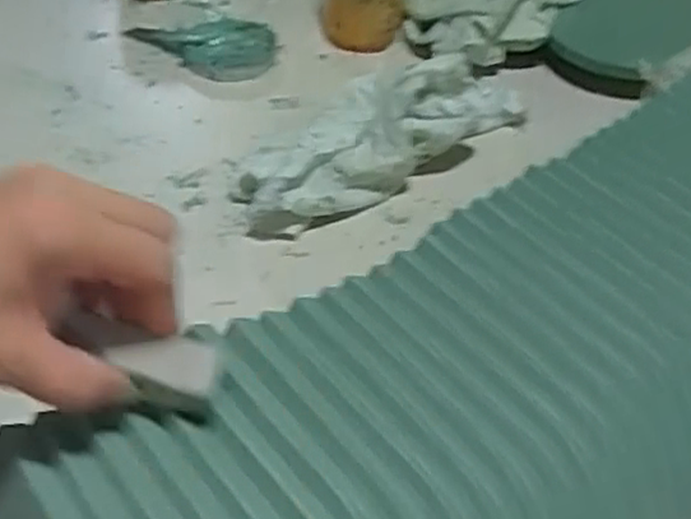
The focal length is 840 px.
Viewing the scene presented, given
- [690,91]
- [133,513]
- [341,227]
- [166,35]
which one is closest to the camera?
[133,513]

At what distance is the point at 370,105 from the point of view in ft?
1.995

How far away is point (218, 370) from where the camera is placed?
0.345 m

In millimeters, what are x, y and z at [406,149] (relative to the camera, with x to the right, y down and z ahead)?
(45, -81, 619)

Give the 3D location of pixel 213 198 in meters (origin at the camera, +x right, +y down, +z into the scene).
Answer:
(-0.098, -0.045, 0.621)

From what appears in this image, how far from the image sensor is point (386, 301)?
0.390 meters

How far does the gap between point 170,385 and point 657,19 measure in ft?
2.207

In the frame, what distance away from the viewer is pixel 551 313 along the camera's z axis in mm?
396

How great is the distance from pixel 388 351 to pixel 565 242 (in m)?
0.114

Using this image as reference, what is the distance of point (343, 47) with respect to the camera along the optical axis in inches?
30.27

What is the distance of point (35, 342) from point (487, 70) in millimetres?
555

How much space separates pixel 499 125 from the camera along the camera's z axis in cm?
69.5

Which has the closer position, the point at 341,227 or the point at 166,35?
the point at 341,227

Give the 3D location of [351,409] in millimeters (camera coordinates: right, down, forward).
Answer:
(2, 63, 353)

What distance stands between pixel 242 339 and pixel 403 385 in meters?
0.073

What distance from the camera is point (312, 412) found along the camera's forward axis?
0.349 m

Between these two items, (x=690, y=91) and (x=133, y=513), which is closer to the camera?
(x=133, y=513)

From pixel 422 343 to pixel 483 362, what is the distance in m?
0.029

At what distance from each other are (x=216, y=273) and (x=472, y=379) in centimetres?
25.4

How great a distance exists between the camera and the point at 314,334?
0.374 m

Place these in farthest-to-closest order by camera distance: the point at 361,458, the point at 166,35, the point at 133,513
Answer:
the point at 166,35, the point at 361,458, the point at 133,513

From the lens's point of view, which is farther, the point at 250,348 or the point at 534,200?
the point at 534,200

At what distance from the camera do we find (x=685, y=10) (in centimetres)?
81.3
